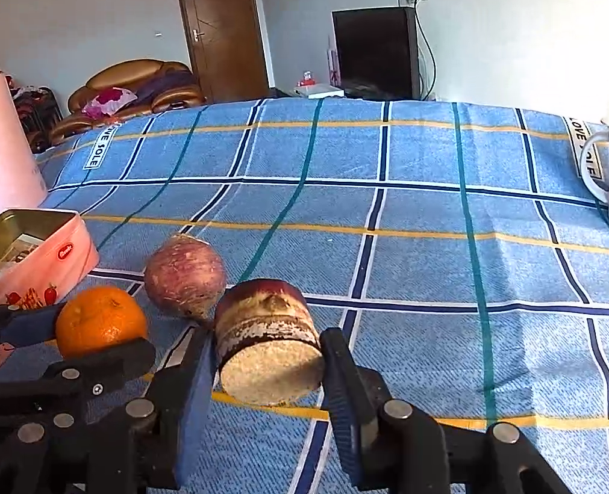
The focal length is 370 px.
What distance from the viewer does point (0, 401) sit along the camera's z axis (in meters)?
0.083

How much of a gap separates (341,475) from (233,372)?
0.078 meters

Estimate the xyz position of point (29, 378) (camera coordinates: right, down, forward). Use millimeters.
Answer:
(-172, 86, 177)

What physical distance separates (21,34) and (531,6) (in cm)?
462.3

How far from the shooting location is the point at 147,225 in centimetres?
32.1

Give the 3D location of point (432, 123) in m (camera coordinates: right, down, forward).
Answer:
(0.137, -0.128, 0.358)

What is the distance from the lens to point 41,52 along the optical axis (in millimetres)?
2952

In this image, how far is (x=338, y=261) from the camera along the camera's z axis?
25.7cm

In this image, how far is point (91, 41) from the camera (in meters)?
3.140

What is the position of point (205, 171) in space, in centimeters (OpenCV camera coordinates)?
(-10.9, -8.4, 39.3)

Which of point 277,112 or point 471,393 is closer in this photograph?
point 471,393

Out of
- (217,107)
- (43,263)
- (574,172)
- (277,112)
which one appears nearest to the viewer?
(43,263)

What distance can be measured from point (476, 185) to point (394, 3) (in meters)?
1.725

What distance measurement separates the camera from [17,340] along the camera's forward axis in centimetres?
13.8

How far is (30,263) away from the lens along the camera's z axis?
0.697 feet

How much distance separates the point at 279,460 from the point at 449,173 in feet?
0.956

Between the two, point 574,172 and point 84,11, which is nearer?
point 574,172

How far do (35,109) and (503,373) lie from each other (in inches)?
166.04

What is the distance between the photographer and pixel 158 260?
0.660 ft

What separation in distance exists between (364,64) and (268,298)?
6.334 feet

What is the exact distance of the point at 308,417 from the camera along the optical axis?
15.9 centimetres

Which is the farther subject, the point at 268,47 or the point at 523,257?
the point at 268,47

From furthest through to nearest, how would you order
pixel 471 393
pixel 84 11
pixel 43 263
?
1. pixel 84 11
2. pixel 43 263
3. pixel 471 393
